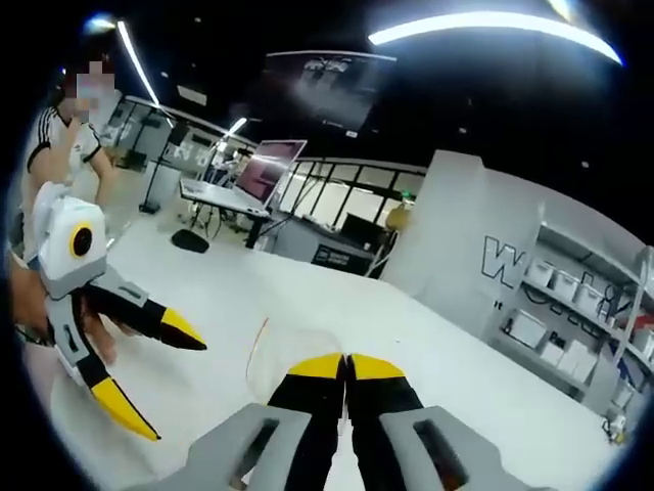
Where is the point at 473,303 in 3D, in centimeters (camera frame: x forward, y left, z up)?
(111.7, -82.3, -30.0)

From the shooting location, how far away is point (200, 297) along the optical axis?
29.0 centimetres

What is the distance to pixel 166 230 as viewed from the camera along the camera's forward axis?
0.432 metres

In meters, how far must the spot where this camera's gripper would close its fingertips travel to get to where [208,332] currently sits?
0.214

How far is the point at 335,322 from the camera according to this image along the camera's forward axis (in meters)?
0.448

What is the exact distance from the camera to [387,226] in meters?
2.894

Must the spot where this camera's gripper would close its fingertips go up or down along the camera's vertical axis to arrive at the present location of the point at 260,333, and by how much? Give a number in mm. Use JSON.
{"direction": "down", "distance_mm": 63}

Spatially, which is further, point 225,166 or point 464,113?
point 225,166

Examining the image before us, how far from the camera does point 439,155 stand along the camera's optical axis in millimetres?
2962

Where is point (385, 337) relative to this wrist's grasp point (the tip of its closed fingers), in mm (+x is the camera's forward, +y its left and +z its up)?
(350, -98, -141)

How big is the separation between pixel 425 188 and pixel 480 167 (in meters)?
0.983

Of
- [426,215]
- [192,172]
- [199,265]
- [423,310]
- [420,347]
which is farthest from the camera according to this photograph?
[192,172]

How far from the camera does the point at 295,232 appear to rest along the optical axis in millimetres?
2578

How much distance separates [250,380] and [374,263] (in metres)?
2.908

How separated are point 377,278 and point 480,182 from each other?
2193 millimetres

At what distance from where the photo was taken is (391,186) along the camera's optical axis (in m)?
4.296

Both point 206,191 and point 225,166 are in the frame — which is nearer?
point 206,191

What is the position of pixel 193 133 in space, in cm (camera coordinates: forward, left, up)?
(375.4, 360.0, 298.2)

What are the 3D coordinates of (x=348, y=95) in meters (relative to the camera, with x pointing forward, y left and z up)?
(0.524, -0.028, 0.483)

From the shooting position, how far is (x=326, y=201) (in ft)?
17.675

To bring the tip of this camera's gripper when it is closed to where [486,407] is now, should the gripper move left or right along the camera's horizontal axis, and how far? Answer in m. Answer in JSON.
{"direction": "right", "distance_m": 0.292}

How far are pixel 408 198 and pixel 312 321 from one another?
3.921m

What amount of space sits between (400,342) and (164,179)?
3.708 meters

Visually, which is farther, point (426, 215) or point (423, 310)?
point (426, 215)

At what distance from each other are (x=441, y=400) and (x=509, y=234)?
284.5cm

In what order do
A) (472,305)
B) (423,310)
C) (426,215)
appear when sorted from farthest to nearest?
1. (426,215)
2. (472,305)
3. (423,310)

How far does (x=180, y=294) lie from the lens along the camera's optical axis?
26.3 centimetres
